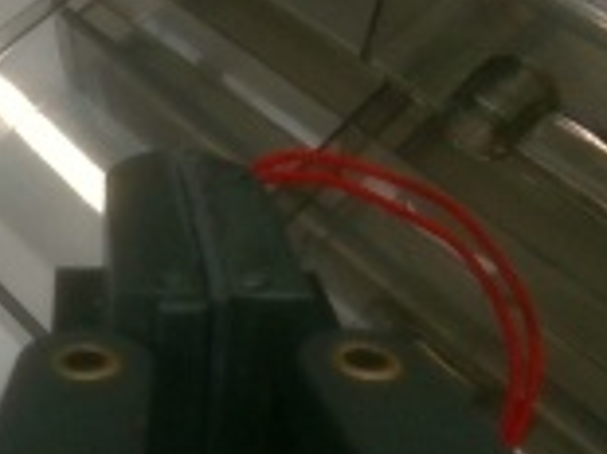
**Find the distance between pixel [158, 209] and the camera.
[A] 269 mm [B] 189 mm [C] 132 mm [D] 93 mm**
[D] 93 mm

**Which is the more distant of pixel [209, 268] and pixel [166, 48]?
[A] pixel [166, 48] [B] pixel [209, 268]**
[A] pixel [166, 48]

**So how far away from us is pixel [460, 393] in this picture?
[A] 72 mm [B] 45 mm [C] 28 mm [D] 17 mm**
[A] 72 mm

